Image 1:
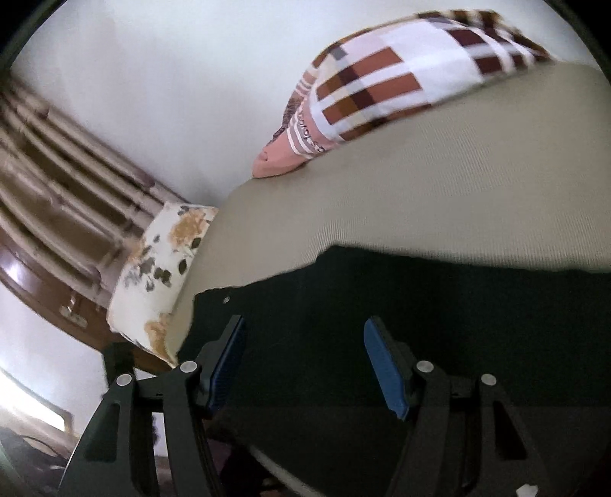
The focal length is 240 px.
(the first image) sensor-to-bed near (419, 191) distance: 23.6 cm.
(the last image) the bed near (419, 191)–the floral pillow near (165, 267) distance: 83.1 cm.
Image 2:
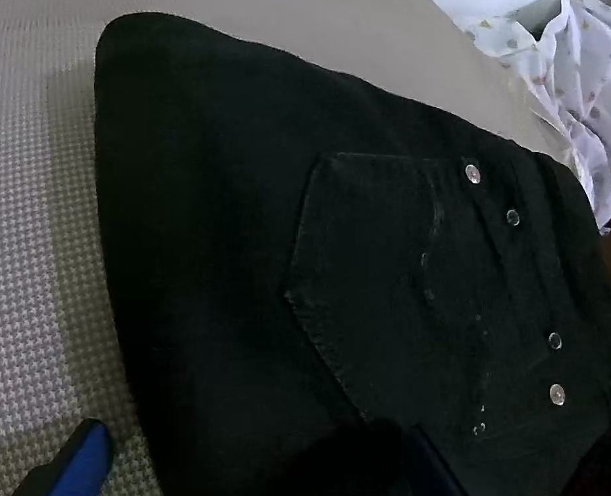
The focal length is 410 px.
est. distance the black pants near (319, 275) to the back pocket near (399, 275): 3.5 cm.
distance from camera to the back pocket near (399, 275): 14.9 cm.
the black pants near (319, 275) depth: 13.1 cm.
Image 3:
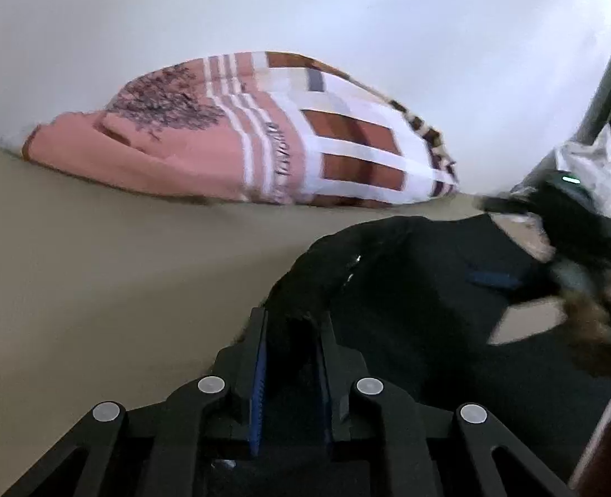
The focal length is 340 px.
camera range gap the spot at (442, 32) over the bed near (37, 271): 33.1 cm.
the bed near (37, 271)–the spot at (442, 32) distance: 76.7 cm.
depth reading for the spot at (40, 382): 17.1 cm.
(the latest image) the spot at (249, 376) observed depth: 8.1 cm.
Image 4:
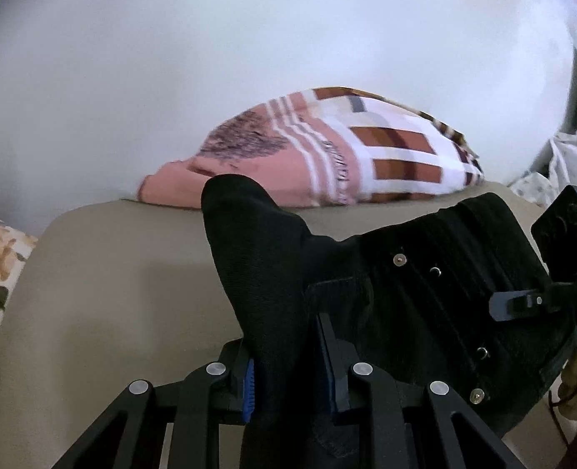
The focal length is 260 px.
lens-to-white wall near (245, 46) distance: 38.6 cm.
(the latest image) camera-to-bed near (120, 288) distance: 25.9 cm.
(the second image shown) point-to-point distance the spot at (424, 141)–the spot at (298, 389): 13.2 cm.
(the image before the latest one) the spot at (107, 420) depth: 6.0 cm.
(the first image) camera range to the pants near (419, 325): 16.5 cm.
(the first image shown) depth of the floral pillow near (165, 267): 75.4 cm.
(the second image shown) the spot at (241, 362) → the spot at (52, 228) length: 8.5 cm.
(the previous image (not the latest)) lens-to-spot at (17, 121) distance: 36.9 cm.
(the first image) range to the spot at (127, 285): 73.4 cm.
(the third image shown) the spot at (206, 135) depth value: 34.6 cm.
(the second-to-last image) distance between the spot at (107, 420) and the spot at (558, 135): 146.6 cm.
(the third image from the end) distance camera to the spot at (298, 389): 11.3 cm.
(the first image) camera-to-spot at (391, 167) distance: 28.6 cm.
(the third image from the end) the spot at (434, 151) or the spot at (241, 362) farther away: The spot at (434, 151).
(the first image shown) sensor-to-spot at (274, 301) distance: 30.2 cm.
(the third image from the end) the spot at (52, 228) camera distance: 12.5 cm.
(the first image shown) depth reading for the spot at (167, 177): 105.8 cm.
